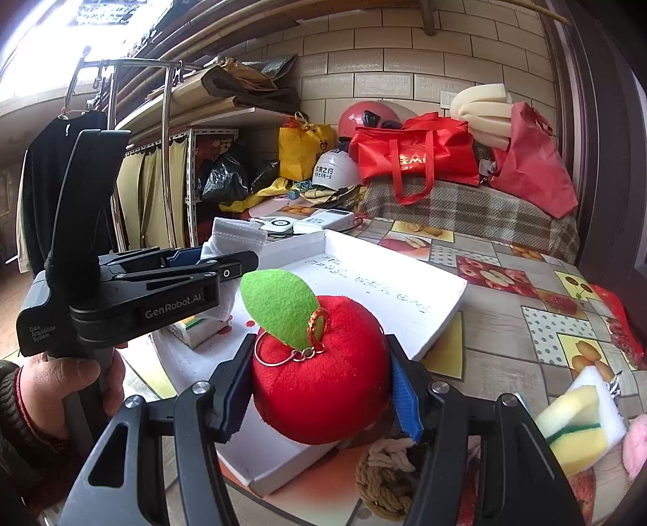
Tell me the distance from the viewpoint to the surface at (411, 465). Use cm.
10.1
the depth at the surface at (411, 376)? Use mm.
82
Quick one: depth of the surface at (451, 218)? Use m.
0.662
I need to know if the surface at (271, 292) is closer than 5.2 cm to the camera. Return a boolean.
False
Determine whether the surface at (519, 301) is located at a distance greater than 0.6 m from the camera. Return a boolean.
False
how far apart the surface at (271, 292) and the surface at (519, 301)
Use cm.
38.2
